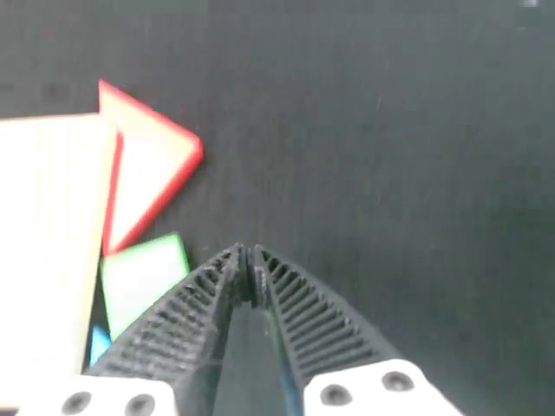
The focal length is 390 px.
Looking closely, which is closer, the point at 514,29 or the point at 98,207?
the point at 98,207

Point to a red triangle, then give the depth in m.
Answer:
(147, 169), 0.194 m

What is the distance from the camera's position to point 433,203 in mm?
188

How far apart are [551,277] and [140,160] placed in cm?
19.7

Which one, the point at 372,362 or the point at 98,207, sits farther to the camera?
the point at 98,207

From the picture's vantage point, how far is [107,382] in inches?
2.96

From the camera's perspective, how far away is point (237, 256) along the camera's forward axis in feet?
0.388

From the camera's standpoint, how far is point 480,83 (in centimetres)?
22.0

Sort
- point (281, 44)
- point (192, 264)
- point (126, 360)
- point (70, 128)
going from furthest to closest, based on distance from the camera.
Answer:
point (281, 44), point (70, 128), point (192, 264), point (126, 360)

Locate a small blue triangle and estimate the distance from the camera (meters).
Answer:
(98, 342), 0.162 meters

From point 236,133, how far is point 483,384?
0.516 ft

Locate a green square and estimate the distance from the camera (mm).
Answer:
(142, 277), 172 mm

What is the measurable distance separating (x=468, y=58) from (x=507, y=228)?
0.105 meters

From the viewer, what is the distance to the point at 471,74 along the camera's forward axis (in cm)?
22.2

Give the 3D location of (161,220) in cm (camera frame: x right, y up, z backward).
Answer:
(-5.2, -0.9, -18.6)

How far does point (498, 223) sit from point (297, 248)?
9.4 centimetres

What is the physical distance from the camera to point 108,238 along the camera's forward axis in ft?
0.592

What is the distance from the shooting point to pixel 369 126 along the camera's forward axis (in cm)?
20.8

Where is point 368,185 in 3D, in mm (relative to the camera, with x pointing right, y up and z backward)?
(47, 8, -193)

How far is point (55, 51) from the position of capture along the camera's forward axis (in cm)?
23.3
